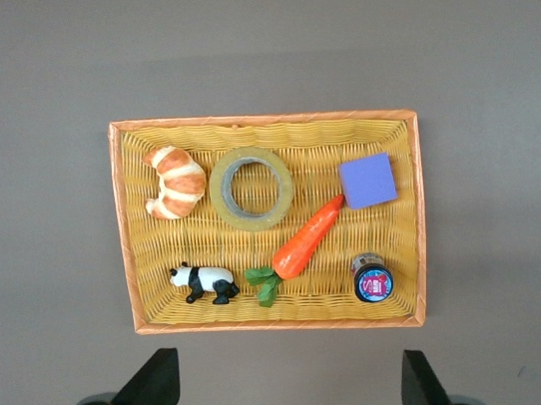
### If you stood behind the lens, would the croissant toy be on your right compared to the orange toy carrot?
No

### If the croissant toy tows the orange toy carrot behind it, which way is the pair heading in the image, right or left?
Left

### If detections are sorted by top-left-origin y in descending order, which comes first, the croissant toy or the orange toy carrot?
The orange toy carrot

